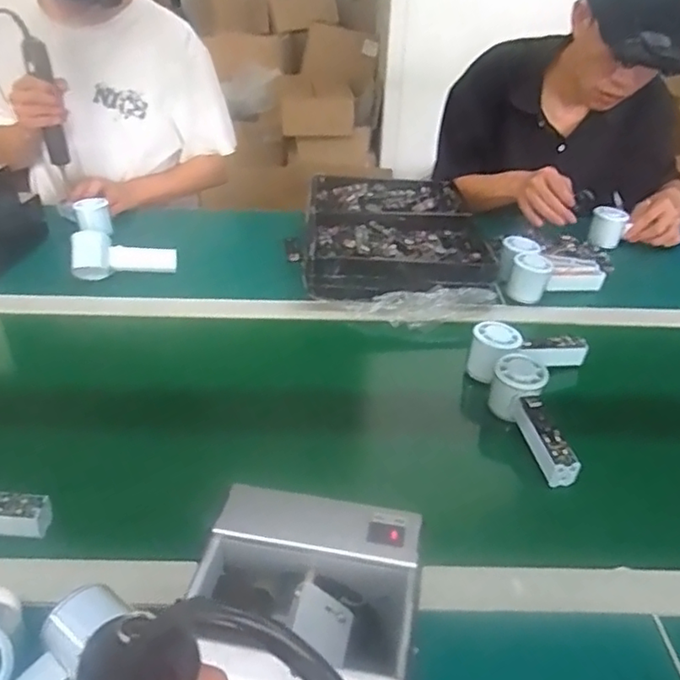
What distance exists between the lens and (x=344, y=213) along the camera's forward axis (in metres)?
1.006

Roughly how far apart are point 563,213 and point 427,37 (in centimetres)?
141.5

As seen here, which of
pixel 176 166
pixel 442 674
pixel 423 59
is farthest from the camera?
pixel 423 59

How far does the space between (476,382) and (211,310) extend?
15.25 inches

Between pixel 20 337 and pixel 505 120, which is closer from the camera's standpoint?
pixel 20 337

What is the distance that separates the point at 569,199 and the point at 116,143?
0.845 m

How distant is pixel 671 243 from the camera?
3.380 feet

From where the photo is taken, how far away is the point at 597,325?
85.4cm

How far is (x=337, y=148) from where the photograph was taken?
2.432 m

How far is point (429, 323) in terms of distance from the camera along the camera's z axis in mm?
836

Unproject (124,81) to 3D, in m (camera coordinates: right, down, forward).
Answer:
(-0.399, -0.479, 1.110)

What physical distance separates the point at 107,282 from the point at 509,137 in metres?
0.797

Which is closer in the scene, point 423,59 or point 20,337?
point 20,337

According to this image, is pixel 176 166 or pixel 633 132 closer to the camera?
pixel 633 132

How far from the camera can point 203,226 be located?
114.2cm

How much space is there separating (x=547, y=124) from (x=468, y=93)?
0.166m

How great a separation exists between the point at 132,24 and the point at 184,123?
0.629 ft

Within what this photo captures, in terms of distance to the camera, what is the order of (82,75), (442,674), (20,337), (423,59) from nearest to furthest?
1. (442,674)
2. (20,337)
3. (82,75)
4. (423,59)

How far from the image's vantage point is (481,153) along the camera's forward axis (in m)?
1.181

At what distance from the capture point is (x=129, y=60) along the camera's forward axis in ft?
3.666

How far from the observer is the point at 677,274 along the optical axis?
99.4 centimetres

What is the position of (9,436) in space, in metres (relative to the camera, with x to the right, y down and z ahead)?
(-0.395, 0.116, 0.717)

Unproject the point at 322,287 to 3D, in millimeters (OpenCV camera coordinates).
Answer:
(-25, -76, 860)
